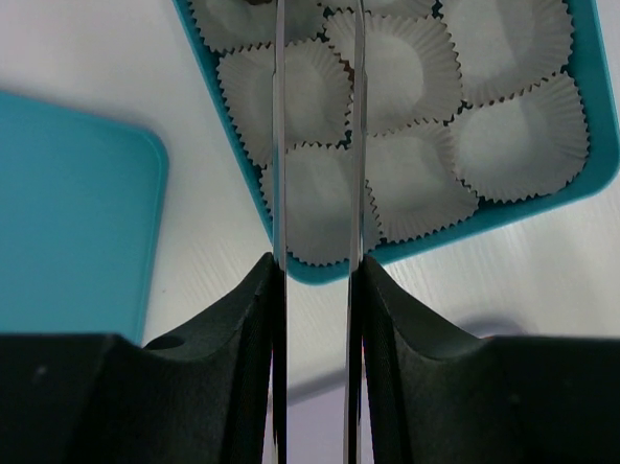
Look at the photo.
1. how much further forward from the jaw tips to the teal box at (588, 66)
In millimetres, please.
~105 mm
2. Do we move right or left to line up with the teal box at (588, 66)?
right
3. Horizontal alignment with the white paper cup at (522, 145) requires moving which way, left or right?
right
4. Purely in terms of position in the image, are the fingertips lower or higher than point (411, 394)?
higher
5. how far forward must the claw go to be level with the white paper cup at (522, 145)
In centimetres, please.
~11.0 cm
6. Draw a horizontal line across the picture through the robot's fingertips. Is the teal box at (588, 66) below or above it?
above
